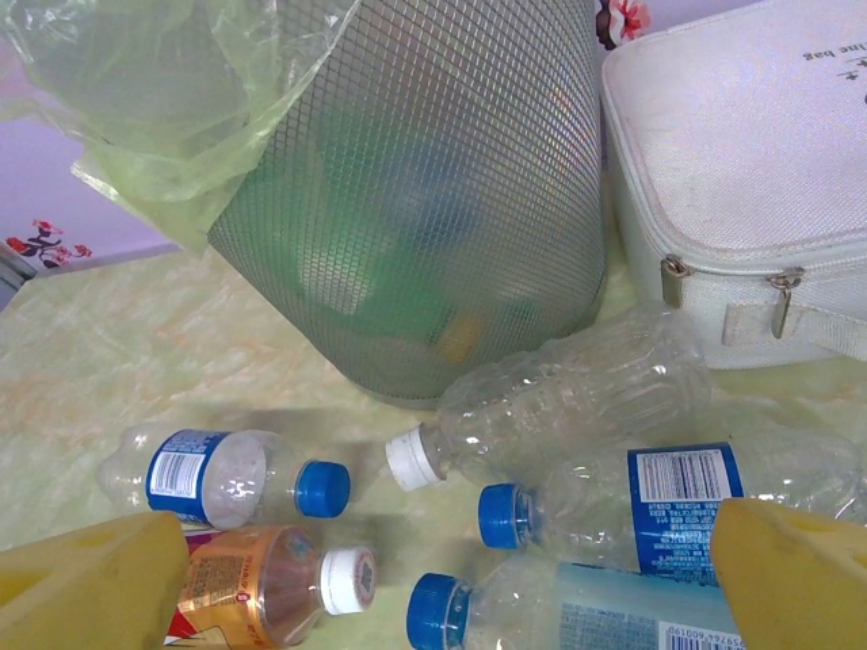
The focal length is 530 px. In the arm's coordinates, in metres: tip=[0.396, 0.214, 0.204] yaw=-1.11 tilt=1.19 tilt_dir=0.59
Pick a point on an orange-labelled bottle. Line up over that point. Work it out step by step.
Orange-labelled bottle: pixel (264, 576)
Going straight down, the gripper lands: below the image
Gap right in the image ~ -0.133 m
Gap up in the image ~ 0.043 m
Image right, in the arm's axes = (cos(yaw), sin(yaw)) = (cos(-1.11), sin(-1.11)) = (0.445, -0.896)
Image up, in the arm's axes = (-sin(yaw), cos(yaw)) = (0.896, 0.445)
Move = gap right * image right + gap up * image up = -0.133 * (0.445, -0.896) + 0.043 * (0.896, 0.445) = (-0.021, 0.138) m
Target = tip + move = (0.396, 0.214) + (-0.021, 0.138) = (0.375, 0.352) m
Length of the move = sqrt((-0.021)**2 + 0.138**2) = 0.140 m
Lined up to begin with (within 0.02 m)? 0.140 >= 0.02, so no
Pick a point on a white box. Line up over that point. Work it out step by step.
White box: pixel (759, 149)
Going straight down, the gripper lands: below the image
Gap right in the image ~ 0.136 m
Gap up in the image ~ 0.197 m
Image right, in the arm's axes = (cos(yaw), sin(yaw)) = (cos(-1.11), sin(-1.11)) = (0.445, -0.896)
Image up, in the arm's axes = (-sin(yaw), cos(yaw)) = (0.896, 0.445)
Move = gap right * image right + gap up * image up = 0.136 * (0.445, -0.896) + 0.197 * (0.896, 0.445) = (0.237, -0.034) m
Target = tip + move = (0.396, 0.214) + (0.237, -0.034) = (0.633, 0.180) m
Length of the move = sqrt(0.237**2 + (-0.034)**2) = 0.239 m
Lined up to begin with (within 0.02 m)? 0.239 >= 0.02, so no
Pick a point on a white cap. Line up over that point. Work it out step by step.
White cap: pixel (413, 458)
Going straight down, the gripper lands: below the image
Gap right in the image ~ -0.063 m
Gap up in the image ~ 0.095 m
Image right, in the arm's axes = (cos(yaw), sin(yaw)) = (cos(-1.11), sin(-1.11)) = (0.445, -0.896)
Image up, in the arm's axes = (-sin(yaw), cos(yaw)) = (0.896, 0.445)
Move = gap right * image right + gap up * image up = -0.063 * (0.445, -0.896) + 0.095 * (0.896, 0.445) = (0.057, 0.099) m
Target = tip + move = (0.396, 0.214) + (0.057, 0.099) = (0.453, 0.313) m
Length of the move = sqrt(0.057**2 + 0.099**2) = 0.114 m
Lined up to begin with (within 0.02 m)? 0.114 >= 0.02, so no
